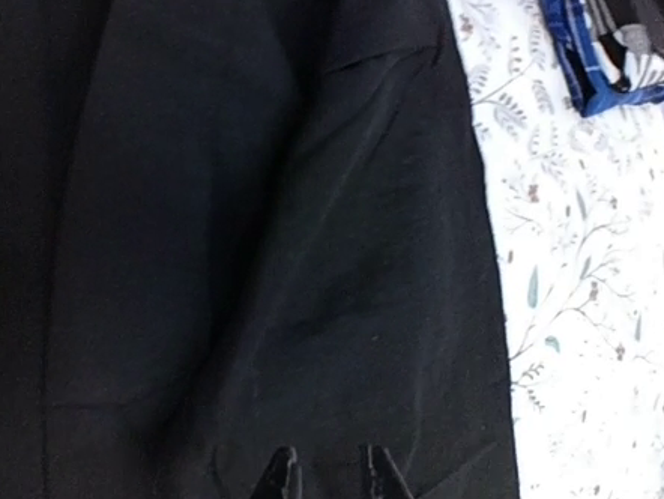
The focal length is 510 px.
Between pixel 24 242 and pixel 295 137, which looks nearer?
pixel 24 242

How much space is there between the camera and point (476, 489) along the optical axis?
0.241 metres

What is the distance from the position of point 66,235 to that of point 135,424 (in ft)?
0.201

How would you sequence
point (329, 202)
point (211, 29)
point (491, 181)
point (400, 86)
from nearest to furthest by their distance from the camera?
point (211, 29) < point (329, 202) < point (400, 86) < point (491, 181)

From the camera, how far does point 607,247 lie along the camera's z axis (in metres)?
0.372

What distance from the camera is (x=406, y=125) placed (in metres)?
0.218

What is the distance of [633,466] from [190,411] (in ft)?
1.426

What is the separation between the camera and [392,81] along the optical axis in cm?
20.5

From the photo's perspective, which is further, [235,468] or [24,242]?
[235,468]

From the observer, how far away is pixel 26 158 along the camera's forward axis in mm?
132

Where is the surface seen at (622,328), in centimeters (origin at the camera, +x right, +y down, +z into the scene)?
(24.3, 7.0, 38.1)

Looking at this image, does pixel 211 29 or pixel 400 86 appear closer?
pixel 211 29

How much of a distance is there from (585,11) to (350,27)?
0.826 ft

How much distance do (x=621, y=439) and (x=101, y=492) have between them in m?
0.409

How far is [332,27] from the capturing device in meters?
0.190

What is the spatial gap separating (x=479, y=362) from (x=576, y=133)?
21.4 cm

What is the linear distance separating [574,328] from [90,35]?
0.333 metres

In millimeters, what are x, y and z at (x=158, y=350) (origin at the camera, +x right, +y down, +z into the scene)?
(-53, 32, 151)

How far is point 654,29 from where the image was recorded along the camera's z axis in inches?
6.02

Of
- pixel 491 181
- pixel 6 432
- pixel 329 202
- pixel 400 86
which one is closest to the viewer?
pixel 6 432

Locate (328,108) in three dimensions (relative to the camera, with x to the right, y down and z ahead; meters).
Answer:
(-0.001, -0.051, 0.183)

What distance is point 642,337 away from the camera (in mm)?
410

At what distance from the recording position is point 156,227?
15.3 centimetres
